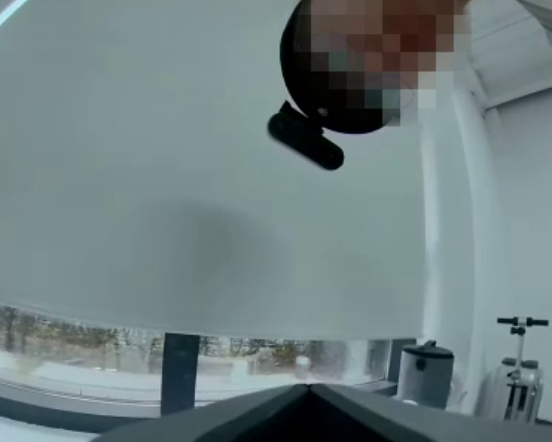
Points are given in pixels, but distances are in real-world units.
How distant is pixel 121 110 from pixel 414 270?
102.9 cm

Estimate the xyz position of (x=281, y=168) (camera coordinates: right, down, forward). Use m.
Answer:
(0.014, -0.133, 0.579)

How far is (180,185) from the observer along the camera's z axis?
45.6 centimetres

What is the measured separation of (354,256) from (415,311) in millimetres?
411

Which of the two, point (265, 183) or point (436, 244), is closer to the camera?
point (265, 183)

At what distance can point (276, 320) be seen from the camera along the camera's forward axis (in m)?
0.473

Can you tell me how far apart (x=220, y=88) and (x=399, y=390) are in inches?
41.83

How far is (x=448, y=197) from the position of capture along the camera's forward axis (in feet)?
2.792

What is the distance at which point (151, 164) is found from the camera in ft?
1.438

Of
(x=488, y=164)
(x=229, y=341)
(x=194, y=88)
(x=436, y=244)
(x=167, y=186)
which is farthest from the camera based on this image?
(x=488, y=164)

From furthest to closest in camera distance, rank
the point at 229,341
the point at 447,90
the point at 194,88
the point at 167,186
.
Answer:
the point at 447,90 → the point at 229,341 → the point at 194,88 → the point at 167,186

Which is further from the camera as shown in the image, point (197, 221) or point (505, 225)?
point (505, 225)

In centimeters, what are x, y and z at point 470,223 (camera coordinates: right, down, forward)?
(78.6, -2.4, 73.0)

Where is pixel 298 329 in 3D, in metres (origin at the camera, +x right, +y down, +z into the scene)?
(0.051, 0.259, 0.490)

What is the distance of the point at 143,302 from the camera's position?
36.7 cm

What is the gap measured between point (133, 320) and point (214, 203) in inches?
11.07

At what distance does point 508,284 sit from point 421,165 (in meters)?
1.135

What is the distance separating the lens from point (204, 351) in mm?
567

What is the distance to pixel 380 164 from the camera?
0.796 metres

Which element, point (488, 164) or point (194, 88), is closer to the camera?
point (194, 88)

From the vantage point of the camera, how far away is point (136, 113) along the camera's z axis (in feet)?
1.463

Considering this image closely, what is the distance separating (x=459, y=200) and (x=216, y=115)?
0.971 meters

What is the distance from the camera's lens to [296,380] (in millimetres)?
664
